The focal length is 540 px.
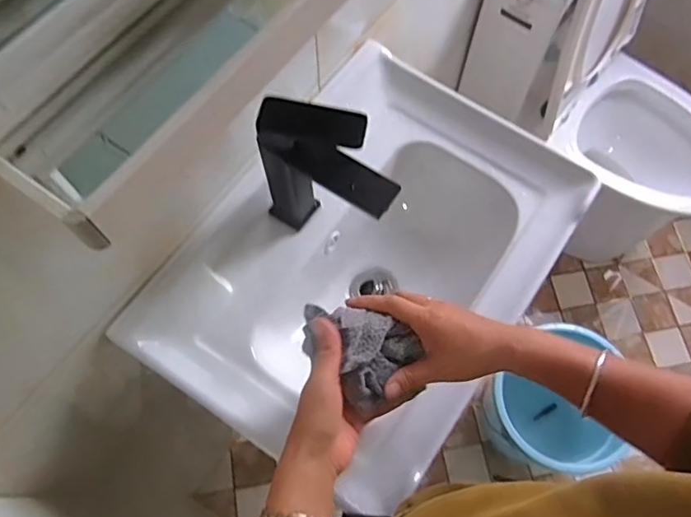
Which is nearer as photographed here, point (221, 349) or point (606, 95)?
point (221, 349)

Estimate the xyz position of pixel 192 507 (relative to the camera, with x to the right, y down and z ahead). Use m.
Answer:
(-0.339, 0.556, 1.191)

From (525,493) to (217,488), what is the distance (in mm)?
1116

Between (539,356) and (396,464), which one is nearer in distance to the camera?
(539,356)

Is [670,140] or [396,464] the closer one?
[396,464]

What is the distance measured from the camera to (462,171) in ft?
2.368

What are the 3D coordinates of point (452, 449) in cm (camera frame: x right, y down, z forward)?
(26.9, 48.0, 132.8)

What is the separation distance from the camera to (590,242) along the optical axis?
1.613 meters

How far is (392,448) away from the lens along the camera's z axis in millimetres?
569

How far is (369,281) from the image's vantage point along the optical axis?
761 millimetres

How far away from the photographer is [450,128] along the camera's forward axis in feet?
2.359

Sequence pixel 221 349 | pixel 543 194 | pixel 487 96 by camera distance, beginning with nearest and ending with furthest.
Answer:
pixel 221 349 < pixel 543 194 < pixel 487 96

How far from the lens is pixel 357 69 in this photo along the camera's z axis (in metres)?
0.741

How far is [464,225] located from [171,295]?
40.3 centimetres

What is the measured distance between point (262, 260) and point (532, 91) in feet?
2.788

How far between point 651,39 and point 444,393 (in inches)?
60.19

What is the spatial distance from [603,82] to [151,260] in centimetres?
120.6

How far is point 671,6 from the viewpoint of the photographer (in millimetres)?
1528

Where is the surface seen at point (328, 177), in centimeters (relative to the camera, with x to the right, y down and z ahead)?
(-1.6, -7.7, 53.3)

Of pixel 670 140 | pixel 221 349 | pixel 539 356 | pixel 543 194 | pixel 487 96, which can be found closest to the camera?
pixel 539 356

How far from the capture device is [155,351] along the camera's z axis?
573 millimetres

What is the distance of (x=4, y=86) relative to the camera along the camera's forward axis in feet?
1.104

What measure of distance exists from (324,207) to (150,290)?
0.756 ft
